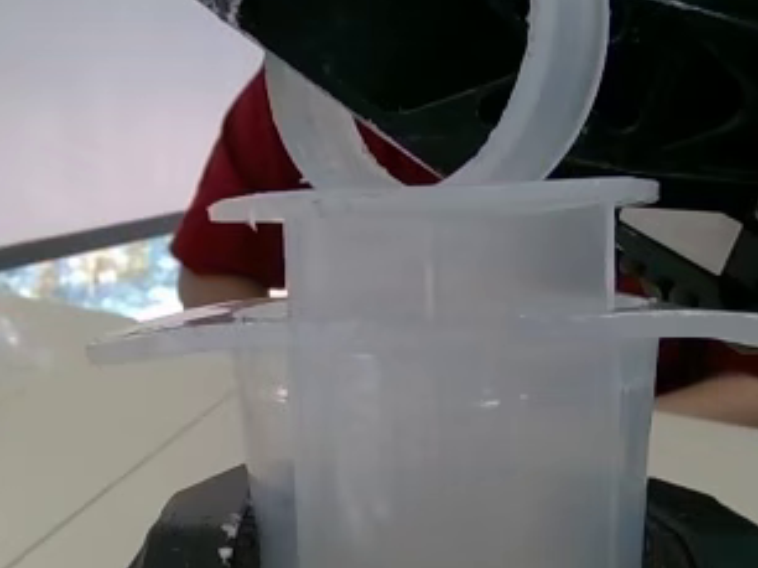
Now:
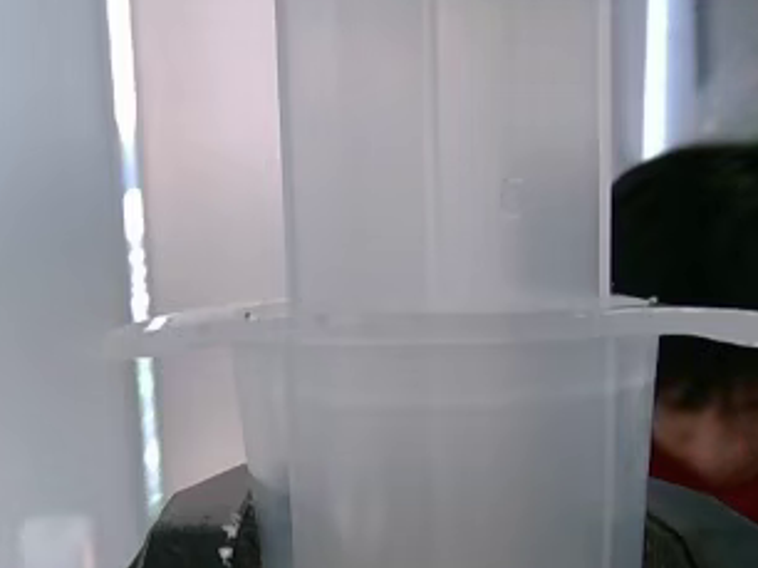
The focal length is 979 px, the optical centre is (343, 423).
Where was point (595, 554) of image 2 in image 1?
moved
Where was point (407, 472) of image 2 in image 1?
moved
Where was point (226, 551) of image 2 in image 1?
on the gripper
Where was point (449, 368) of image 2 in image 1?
moved
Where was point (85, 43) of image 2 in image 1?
out of view
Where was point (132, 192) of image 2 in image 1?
out of view
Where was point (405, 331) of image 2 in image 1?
moved
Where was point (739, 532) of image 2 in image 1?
on the gripper
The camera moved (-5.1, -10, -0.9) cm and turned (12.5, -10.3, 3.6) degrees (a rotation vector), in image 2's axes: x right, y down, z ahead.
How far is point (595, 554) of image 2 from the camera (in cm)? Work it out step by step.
In image 1: it moved, so can't triangulate
Depth by eye ≈ 8.2 cm
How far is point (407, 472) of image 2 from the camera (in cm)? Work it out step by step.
In image 1: it moved, so can't triangulate
Depth by eye ≈ 8.0 cm
